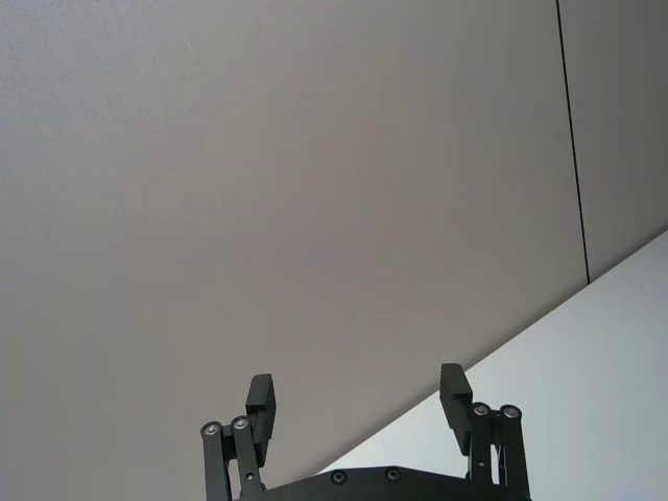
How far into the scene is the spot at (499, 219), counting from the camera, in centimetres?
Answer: 47.4 cm
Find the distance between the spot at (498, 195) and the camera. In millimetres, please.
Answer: 467 mm
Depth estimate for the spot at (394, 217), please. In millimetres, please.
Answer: 404 mm
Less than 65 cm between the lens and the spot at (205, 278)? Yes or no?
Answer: yes
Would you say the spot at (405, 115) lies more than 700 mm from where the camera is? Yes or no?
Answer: no
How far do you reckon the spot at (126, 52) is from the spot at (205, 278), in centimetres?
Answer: 16.8 cm
